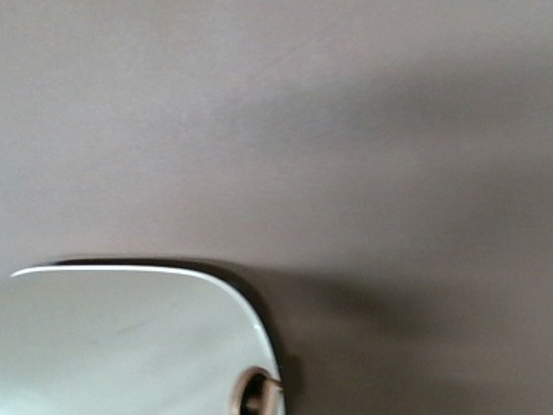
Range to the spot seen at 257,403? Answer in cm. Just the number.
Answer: 30
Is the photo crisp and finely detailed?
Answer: No, it looks soft and grainy, with little fine detail.
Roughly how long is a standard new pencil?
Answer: A standard new pencil is about 19 centimetres long.
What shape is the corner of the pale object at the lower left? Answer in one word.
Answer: Rounded
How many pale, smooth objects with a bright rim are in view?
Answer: Just one
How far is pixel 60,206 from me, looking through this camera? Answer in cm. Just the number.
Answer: 41
